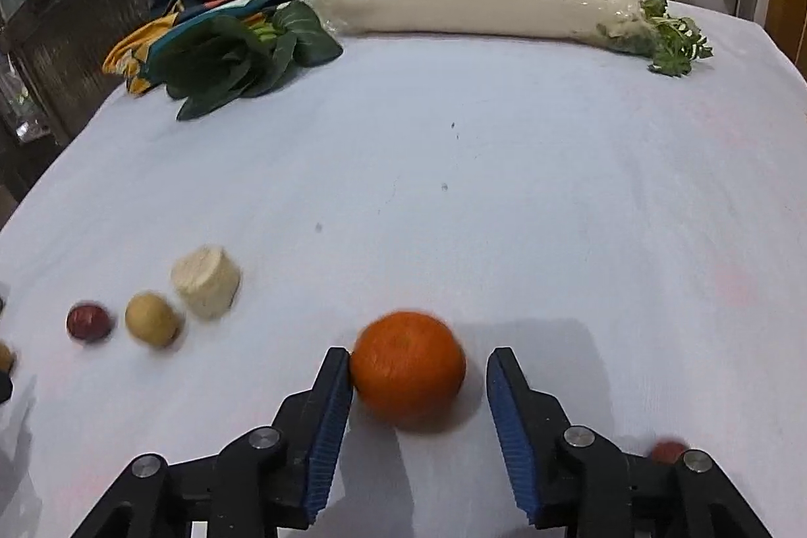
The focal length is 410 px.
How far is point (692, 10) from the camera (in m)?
0.323
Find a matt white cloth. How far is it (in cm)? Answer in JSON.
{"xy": [664, 243], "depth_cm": 14.8}
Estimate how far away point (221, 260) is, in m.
0.161
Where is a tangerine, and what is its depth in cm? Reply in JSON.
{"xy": [408, 362], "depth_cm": 10.8}
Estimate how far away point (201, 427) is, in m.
0.129
